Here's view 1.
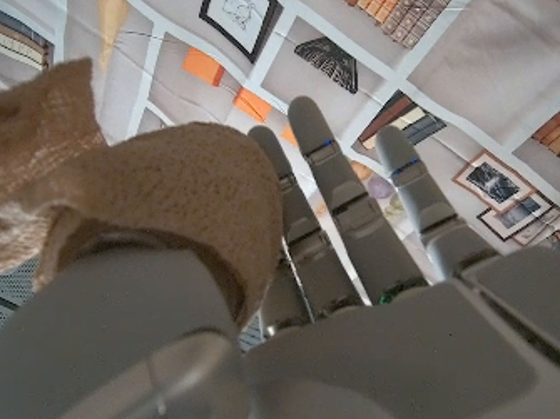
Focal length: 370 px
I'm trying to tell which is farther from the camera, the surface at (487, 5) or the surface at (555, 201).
The surface at (555, 201)
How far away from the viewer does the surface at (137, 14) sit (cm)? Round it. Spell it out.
Fifty-eight centimetres
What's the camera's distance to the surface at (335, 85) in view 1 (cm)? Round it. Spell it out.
Fifty-nine centimetres
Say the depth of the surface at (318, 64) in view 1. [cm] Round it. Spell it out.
Fifty-eight centimetres
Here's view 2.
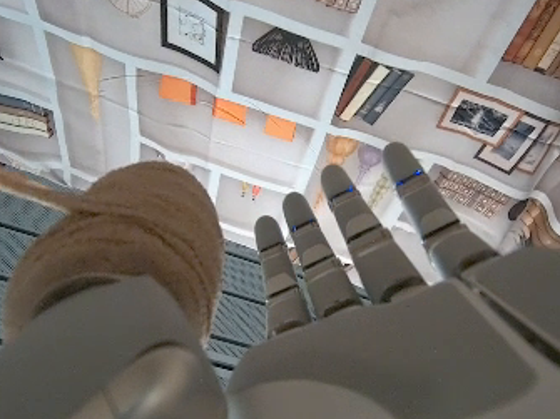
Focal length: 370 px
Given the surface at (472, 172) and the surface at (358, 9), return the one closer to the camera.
The surface at (358, 9)
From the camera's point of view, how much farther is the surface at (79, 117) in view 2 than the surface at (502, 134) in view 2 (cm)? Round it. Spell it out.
Twelve centimetres
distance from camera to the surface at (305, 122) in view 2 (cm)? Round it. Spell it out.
Sixty-eight centimetres
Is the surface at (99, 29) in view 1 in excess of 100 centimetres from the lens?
No
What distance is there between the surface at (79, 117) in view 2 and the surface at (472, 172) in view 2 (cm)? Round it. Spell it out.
Seventy-seven centimetres
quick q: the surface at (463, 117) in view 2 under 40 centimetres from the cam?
No
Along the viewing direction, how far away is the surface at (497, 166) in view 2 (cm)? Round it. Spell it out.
Sixty-seven centimetres
